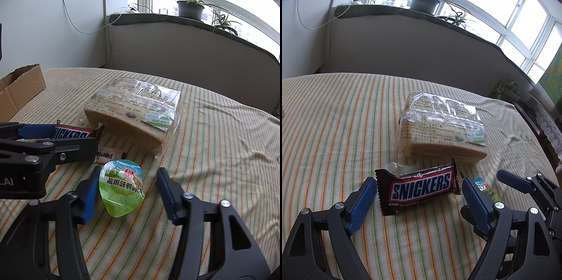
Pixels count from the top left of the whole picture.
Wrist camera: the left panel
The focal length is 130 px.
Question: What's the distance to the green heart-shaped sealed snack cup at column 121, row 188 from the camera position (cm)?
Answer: Depth: 9.4cm.

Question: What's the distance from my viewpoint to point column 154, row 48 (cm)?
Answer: Somewhere near 54.6cm.

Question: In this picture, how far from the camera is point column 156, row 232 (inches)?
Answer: Looks like 3.5in.

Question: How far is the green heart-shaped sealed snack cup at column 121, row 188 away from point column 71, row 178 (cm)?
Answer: Roughly 5.6cm in a straight line.

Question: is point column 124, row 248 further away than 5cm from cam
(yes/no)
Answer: yes

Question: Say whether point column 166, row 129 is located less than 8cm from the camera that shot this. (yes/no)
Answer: no

